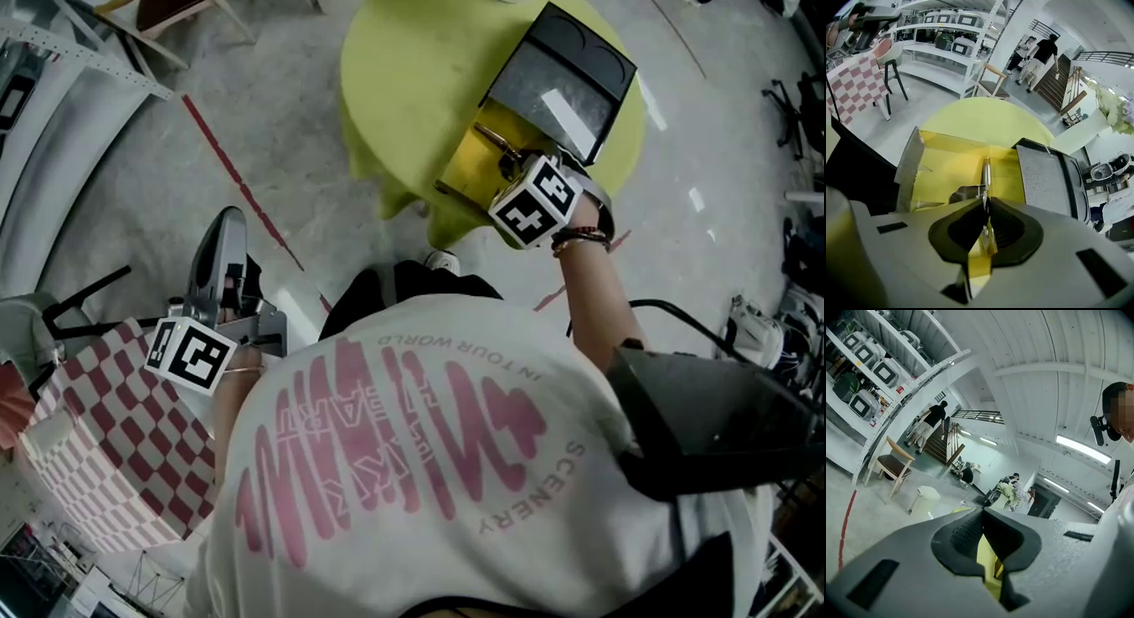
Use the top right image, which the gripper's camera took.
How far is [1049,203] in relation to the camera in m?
0.124

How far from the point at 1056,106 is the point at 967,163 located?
434.6cm

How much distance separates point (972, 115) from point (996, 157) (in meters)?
0.155

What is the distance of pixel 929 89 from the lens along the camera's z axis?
1.295 meters

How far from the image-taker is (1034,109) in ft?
5.996

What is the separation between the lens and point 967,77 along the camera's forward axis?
1018 millimetres

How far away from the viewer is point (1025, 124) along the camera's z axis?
343 mm

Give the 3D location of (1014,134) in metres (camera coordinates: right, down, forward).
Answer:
(0.117, -0.067, 0.290)

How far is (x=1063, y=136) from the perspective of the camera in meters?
0.283

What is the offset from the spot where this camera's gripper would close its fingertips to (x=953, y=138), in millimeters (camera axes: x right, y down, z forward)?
(-49, -79, 43)

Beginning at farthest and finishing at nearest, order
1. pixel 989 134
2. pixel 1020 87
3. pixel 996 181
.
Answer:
1. pixel 1020 87
2. pixel 989 134
3. pixel 996 181

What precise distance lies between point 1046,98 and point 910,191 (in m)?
4.196

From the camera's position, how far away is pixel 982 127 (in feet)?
0.842

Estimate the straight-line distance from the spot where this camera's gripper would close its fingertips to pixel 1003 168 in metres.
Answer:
0.104

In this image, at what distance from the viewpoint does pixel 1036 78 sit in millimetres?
2387

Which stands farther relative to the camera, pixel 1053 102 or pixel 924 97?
pixel 1053 102

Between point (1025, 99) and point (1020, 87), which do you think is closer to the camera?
point (1025, 99)

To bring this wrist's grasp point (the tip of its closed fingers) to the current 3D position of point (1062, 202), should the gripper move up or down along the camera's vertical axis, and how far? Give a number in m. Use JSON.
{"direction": "down", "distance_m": 0.052}

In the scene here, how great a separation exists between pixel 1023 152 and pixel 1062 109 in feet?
14.127

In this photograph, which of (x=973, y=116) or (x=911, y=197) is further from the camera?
(x=973, y=116)

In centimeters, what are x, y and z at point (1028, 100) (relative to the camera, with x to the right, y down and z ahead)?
(128.0, -143.1, 199.9)

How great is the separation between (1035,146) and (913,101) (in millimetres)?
1677

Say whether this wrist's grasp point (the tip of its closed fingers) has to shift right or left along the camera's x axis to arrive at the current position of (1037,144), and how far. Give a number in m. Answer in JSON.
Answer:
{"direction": "right", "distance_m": 0.109}

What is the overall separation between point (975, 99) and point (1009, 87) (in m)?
2.396

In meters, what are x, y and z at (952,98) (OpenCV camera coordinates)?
(-0.468, -0.917, 1.349)

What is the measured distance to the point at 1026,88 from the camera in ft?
8.148

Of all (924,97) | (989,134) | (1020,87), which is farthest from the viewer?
(1020,87)
